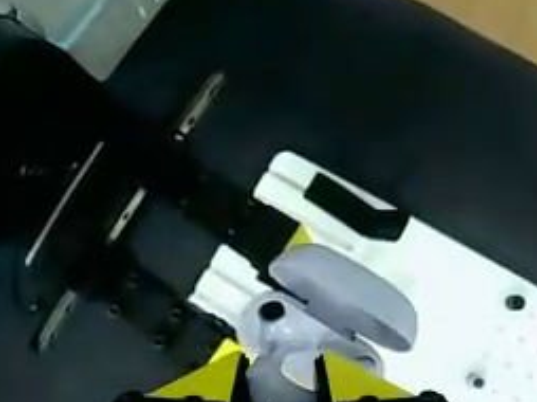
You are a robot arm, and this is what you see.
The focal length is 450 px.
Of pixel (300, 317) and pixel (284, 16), pixel (300, 317) is higher.
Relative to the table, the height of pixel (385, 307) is 0.176 m.
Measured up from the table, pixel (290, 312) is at 0.166 m.
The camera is 0.307 m above the table.
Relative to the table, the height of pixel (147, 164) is 0.159 m.
